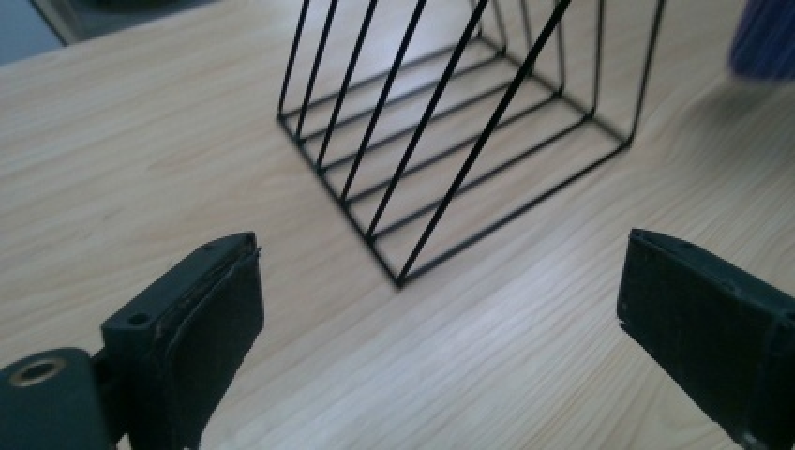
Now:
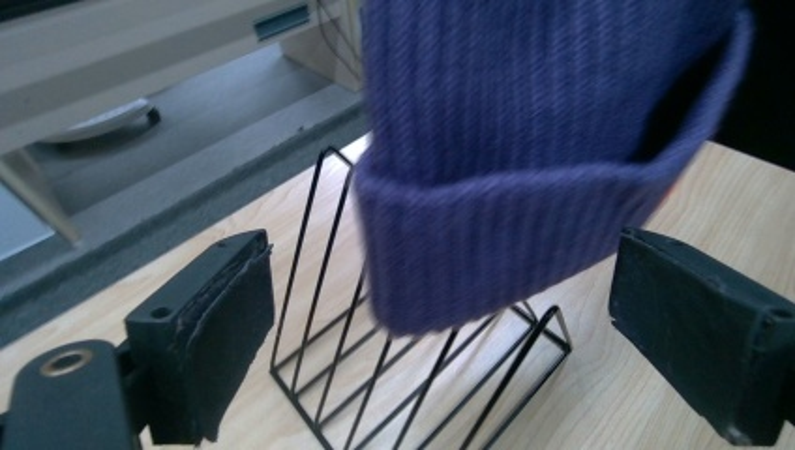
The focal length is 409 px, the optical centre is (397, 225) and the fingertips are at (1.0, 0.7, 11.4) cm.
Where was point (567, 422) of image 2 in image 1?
[615, 207]
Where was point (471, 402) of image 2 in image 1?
[499, 175]
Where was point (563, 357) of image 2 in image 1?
[620, 150]
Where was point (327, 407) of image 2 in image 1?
[328, 158]
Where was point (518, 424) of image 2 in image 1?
[555, 201]
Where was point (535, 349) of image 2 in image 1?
[588, 138]
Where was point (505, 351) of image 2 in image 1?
[553, 133]
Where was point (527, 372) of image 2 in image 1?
[575, 157]
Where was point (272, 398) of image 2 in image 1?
[275, 142]
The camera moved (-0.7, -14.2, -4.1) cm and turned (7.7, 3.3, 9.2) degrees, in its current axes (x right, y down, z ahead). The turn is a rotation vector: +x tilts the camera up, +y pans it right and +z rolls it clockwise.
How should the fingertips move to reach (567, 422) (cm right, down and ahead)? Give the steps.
In image 1: (615, 207)
Lens distortion: small
Without the rotation = (615, 207) rotated by (-7.7, -3.3, -9.2) degrees = (584, 230)
Shift in y = 230 - 422 = -192 px
Pixels from centre = 230 - 225 = 5 px
Depth = (focal length * move down - pixels from centre * move ahead) / shift = (409 * (-14.2) - 5 * (-4.1)) / (-192) = (-5807.8 - (-20.5)) / (-192) = -5787.3 / (-192) = 30.1 cm
Right of the camera ≈ 12.6 cm
Down from the camera ≈ 14.8 cm
Offset = (right, down, depth) - fingertips = (12.6, 14.8, 30.1) - (1.0, 0.7, 11.4) = (11.6, 14.1, 18.7) cm
Between the fingers? no
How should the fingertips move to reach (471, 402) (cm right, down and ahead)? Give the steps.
In image 1: (499, 175)
Lens distortion: small
Without the rotation = (499, 175) rotated by (-7.7, -3.3, -9.2) degrees = (469, 217)
Shift in y = 217 - 402 = -185 px
Pixels from centre = 217 - 225 = -8 px
Depth = (focal length * move down - pixels from centre * move ahead) / shift = (409 * (-14.2) - (-8) * (-4.1)) / (-185) = (-5807.8 - 32.8) / (-185) = -5840.6 / (-185) = 31.6 cm
Right of the camera = (x - centre x) * depth / focal length = (471 - 397) * 31.6 / 409 = 5.7 cm
Down from the camera = (y - centre y) * depth / focal length = (402 - 225) * 31.6 / 409 = 13.7 cm
Offset = (right, down, depth) - fingertips = (5.7, 13.7, 31.6) - (1.0, 0.7, 11.4) = (4.7, 13.0, 20.2) cm
Between the fingers? no
